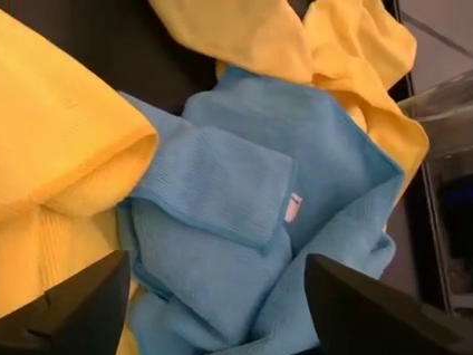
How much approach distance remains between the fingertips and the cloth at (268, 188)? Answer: 132 millimetres
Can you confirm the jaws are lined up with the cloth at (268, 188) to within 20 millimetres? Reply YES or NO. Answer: NO
